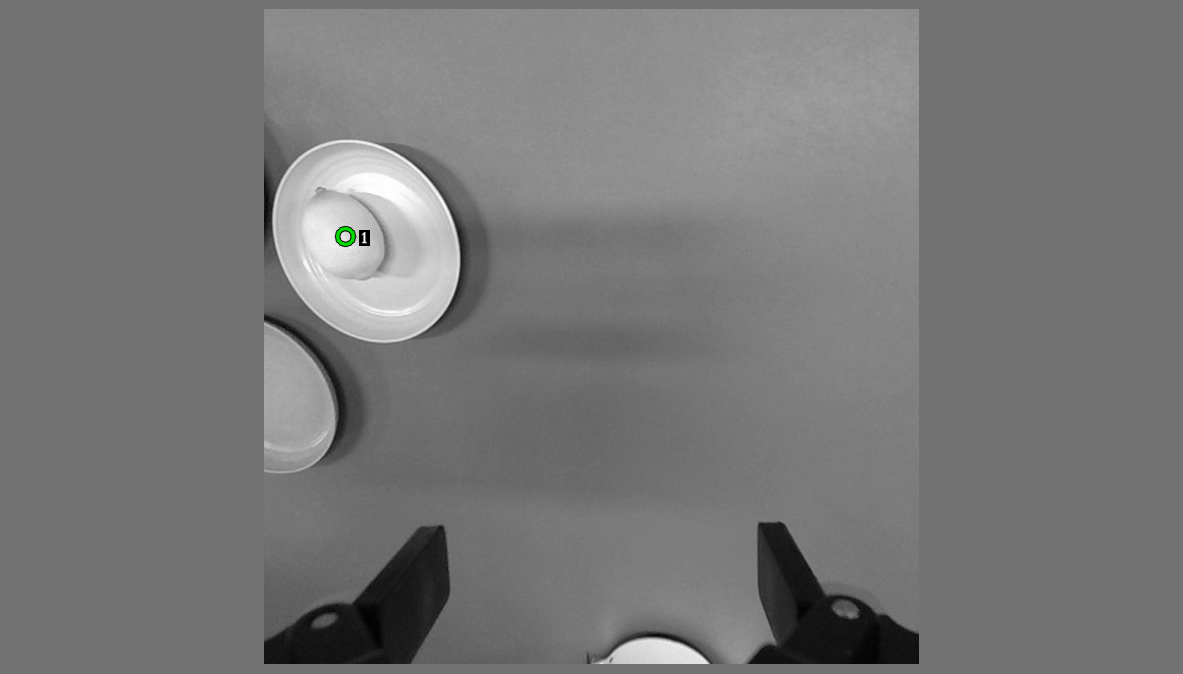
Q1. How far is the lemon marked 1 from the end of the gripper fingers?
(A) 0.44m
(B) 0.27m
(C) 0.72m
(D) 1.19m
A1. A

